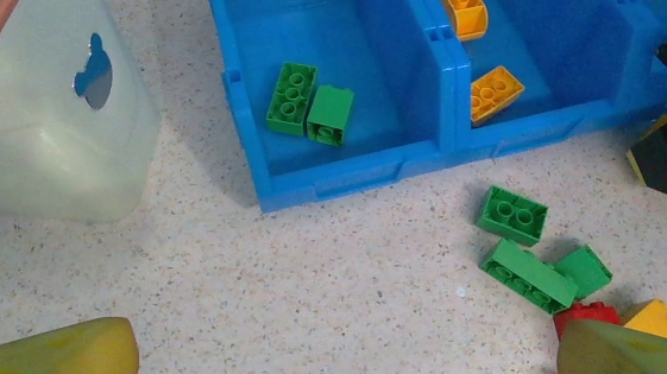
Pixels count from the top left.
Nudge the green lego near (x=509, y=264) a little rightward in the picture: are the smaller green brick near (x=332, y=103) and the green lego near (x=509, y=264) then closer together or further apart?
Further apart.

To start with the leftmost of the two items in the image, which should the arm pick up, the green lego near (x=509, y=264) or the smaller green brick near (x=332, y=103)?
The smaller green brick.

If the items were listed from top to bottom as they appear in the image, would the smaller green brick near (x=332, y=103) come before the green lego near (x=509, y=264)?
Yes.

